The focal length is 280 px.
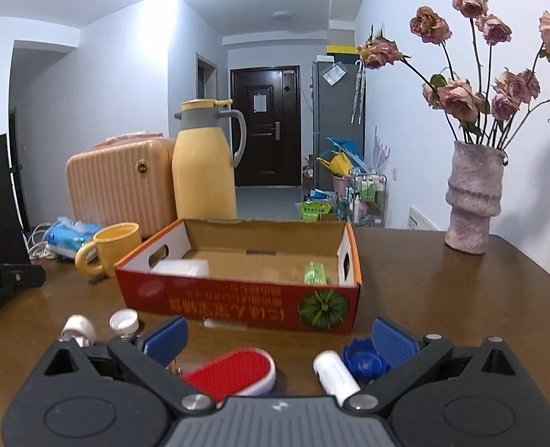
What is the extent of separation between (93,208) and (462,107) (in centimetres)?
79.0

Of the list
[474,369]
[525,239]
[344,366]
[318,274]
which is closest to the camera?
[474,369]

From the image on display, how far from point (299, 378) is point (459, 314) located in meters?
0.253

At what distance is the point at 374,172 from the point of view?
2.355 m

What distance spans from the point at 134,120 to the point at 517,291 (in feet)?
10.460

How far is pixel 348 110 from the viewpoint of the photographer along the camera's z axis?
2807mm

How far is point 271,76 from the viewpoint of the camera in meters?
4.304

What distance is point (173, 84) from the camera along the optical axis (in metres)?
2.613

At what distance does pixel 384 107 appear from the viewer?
2023 mm

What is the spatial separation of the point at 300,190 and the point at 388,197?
270.9 centimetres

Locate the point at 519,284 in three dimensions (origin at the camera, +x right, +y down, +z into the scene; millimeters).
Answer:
(464, 101, 381)

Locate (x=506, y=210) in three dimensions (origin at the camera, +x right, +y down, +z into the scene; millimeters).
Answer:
(647, -56, 605)

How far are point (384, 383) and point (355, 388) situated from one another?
0.185 metres

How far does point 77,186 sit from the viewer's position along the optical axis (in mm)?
586

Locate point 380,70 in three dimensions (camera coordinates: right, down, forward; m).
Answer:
(0.853, -1.286, 2.003)

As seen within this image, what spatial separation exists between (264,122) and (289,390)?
4.689 meters

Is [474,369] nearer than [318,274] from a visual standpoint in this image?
Yes

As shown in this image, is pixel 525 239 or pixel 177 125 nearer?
pixel 525 239

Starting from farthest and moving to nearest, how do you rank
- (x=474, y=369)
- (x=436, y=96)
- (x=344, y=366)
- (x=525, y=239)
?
(x=525, y=239), (x=436, y=96), (x=344, y=366), (x=474, y=369)

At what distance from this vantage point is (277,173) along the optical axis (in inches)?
186.86

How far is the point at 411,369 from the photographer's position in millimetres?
64

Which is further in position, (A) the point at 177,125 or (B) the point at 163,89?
(A) the point at 177,125

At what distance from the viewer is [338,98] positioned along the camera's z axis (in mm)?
2781
